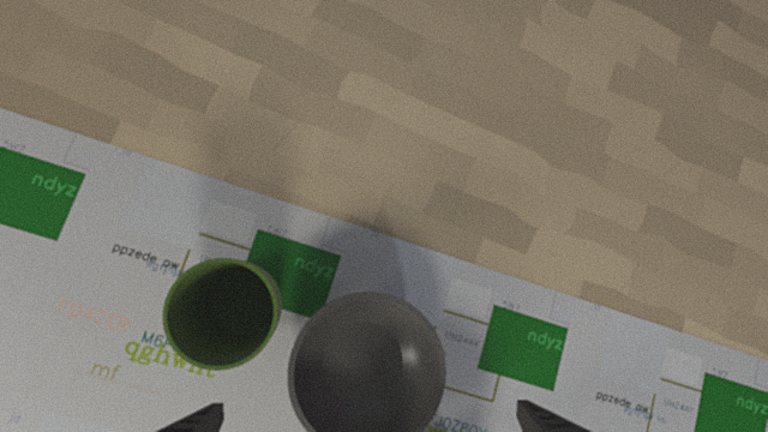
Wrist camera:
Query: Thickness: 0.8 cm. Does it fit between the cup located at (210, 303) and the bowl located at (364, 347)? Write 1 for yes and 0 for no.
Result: 1
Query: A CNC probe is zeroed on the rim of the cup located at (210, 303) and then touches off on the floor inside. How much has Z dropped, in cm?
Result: 7.4
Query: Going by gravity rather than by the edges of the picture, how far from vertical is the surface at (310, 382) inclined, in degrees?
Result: 43
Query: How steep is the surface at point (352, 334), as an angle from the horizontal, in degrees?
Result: 0
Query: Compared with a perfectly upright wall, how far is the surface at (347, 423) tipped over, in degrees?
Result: 41
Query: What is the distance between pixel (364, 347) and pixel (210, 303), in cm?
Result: 10.2
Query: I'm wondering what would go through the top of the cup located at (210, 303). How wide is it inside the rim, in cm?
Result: 5.0
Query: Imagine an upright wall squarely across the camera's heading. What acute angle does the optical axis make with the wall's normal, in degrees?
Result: 79
